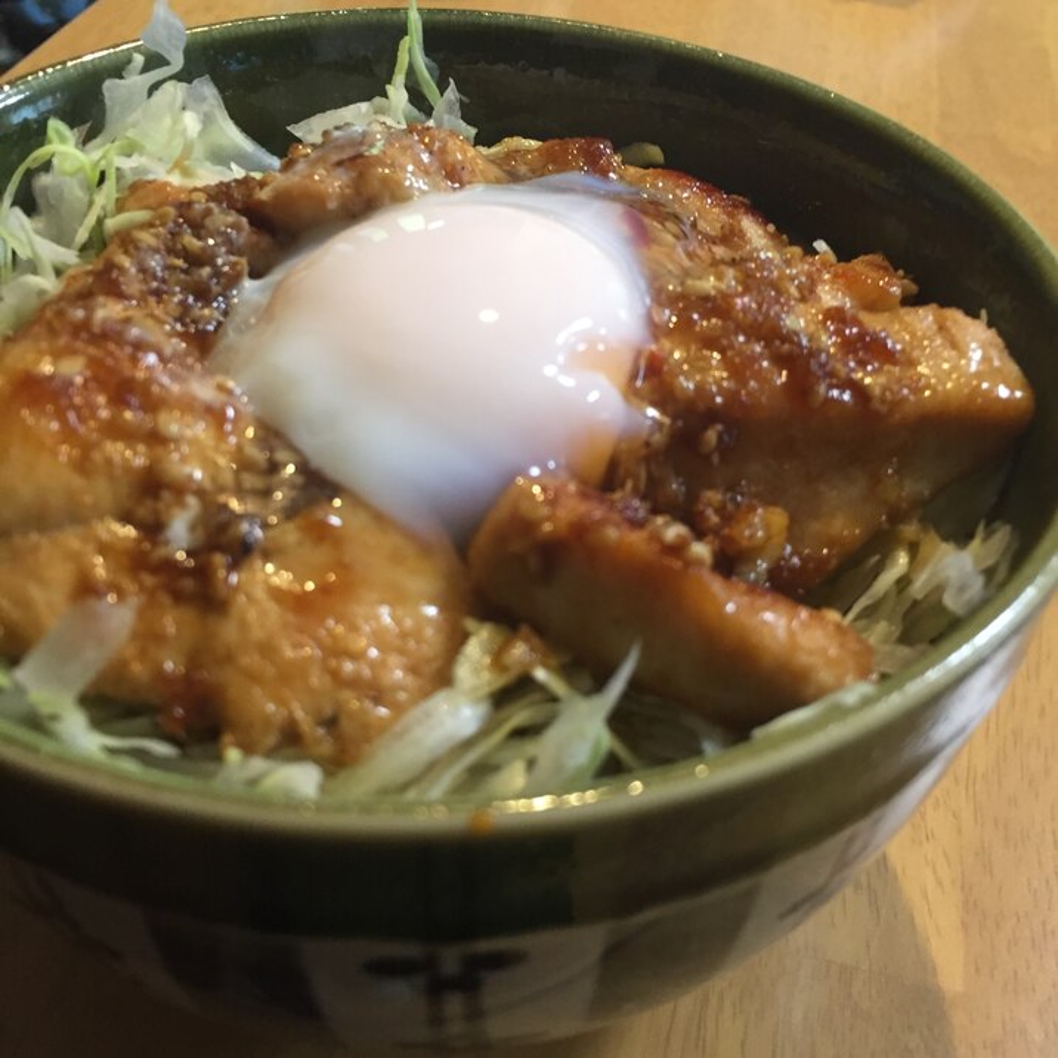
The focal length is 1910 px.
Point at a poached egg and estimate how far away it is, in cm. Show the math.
Location: (449, 347)
Edge pixels: (248, 398), (647, 297)
Span in the image = √((647 - 248)² + (398 - 297)²) = 412 px
Real span ≈ 5.3 cm
Distance = focal length · real span / span in the image = 1910 · 5.3 / 412 = 24.6 cm
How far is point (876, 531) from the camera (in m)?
0.257
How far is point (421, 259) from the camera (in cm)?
25.3
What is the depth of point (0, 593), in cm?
22.7
